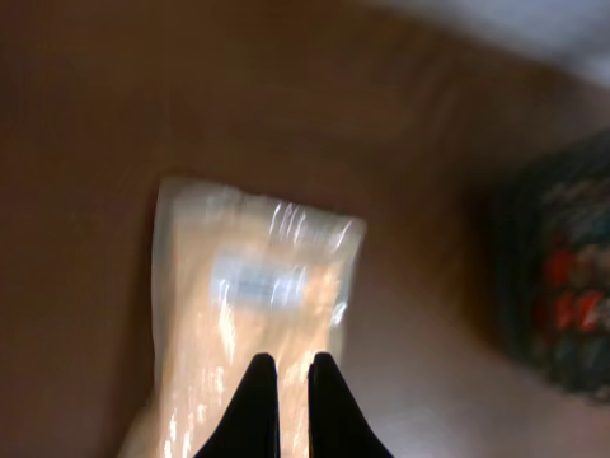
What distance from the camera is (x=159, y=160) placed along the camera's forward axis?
0.919 ft

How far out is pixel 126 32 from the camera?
281mm

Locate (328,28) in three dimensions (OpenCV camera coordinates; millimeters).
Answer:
(21, -175, 360)

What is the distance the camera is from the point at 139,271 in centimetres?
26.5

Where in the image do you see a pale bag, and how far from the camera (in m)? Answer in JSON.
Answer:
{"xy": [250, 293], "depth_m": 0.292}

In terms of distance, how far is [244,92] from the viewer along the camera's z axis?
1.035ft

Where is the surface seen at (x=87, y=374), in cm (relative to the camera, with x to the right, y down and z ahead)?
(-13.0, 8.7, 24.5)

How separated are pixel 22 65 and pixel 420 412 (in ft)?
1.268

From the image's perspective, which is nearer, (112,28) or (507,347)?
(112,28)

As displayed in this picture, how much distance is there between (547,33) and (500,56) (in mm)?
64

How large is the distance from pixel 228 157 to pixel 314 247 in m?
0.094

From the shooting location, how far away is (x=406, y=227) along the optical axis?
1.213 feet

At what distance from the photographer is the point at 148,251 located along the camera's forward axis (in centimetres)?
26.9

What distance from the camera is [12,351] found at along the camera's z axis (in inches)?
9.06

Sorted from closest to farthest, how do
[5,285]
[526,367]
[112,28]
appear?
[5,285] < [112,28] < [526,367]

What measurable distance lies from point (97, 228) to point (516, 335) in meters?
0.376

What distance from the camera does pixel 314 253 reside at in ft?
1.056

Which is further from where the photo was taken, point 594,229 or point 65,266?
point 594,229
